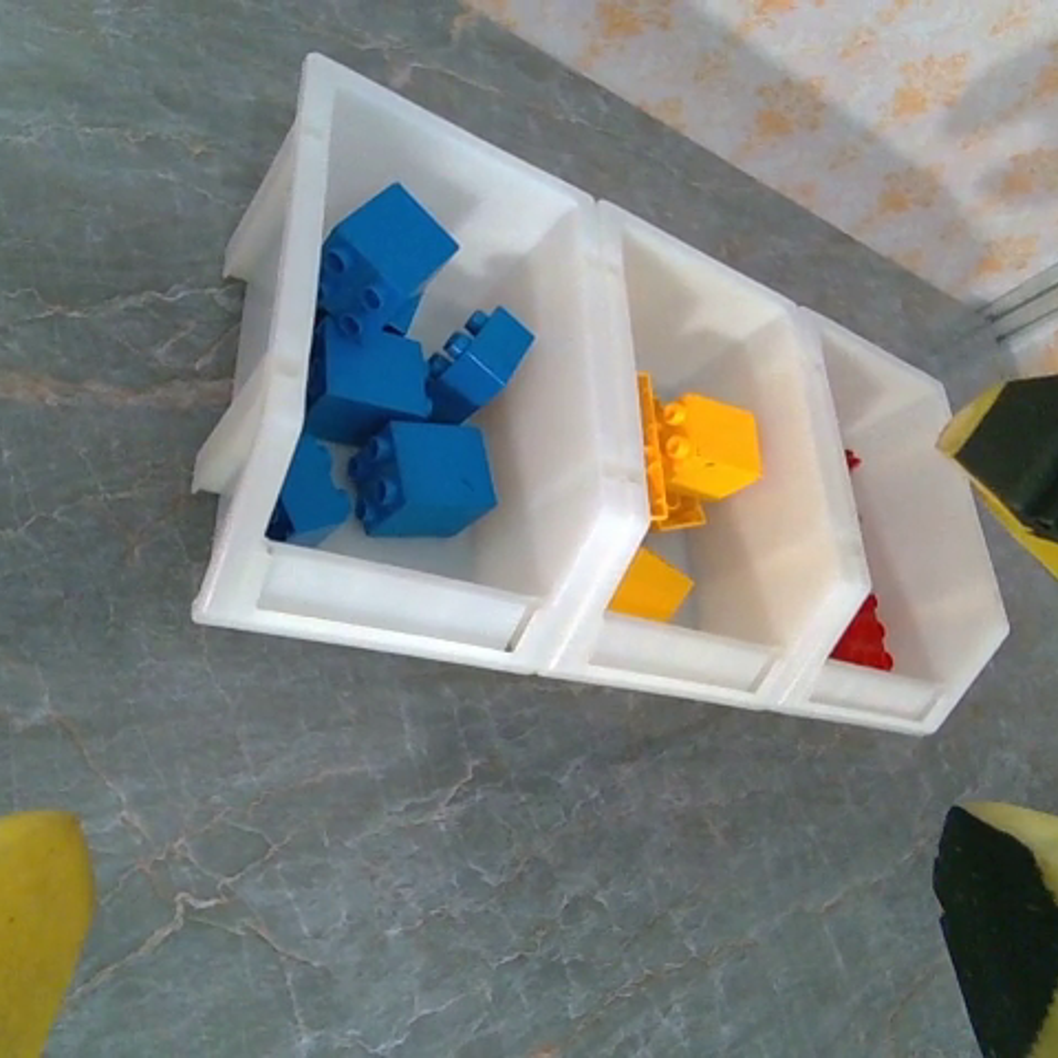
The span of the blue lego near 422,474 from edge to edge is 0.05 m.
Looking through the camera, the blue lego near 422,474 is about 0.30 m away.
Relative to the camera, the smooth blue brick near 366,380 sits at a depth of 0.30 m.
